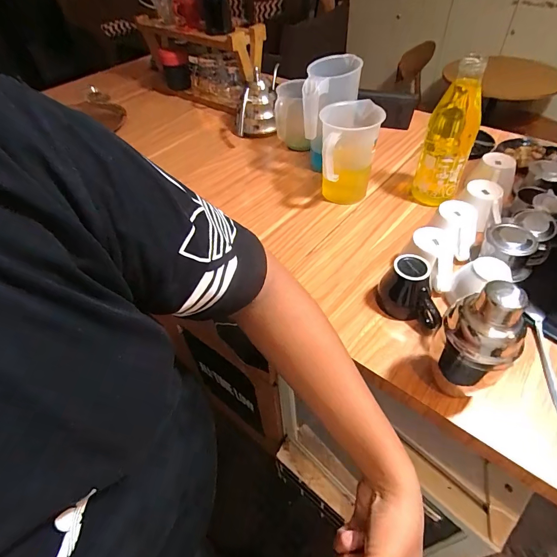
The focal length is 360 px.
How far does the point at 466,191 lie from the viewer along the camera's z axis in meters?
0.67

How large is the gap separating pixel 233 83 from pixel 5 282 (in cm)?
114.2

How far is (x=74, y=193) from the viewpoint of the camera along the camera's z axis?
200 mm

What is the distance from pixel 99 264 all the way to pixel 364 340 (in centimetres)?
40.5

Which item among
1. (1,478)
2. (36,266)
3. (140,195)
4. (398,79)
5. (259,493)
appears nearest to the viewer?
(1,478)

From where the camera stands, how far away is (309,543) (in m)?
1.13

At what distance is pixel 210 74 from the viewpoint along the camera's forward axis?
1.17 metres

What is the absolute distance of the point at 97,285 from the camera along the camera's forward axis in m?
0.22

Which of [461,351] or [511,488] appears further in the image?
[511,488]

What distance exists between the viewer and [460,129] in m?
0.66

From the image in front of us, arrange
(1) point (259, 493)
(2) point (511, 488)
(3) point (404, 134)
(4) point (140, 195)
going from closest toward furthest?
(4) point (140, 195) → (2) point (511, 488) → (3) point (404, 134) → (1) point (259, 493)

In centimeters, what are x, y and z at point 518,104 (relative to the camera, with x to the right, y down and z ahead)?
(117.8, -85.8, 174.9)

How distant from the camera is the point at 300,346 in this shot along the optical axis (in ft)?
1.23

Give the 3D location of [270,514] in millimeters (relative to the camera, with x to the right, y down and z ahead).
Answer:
(-25, 760, 1187)

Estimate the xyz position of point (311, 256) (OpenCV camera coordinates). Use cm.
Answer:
(6.0, -4.1, 65.1)

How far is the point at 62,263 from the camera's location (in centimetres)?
20.0

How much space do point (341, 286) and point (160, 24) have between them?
1.06 m

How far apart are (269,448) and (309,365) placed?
100.7cm

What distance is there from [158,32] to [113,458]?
4.234 ft

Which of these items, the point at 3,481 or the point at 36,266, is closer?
the point at 3,481

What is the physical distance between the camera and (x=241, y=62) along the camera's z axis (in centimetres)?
100.1

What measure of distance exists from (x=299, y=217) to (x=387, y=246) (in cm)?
18.1

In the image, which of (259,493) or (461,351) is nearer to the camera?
(461,351)
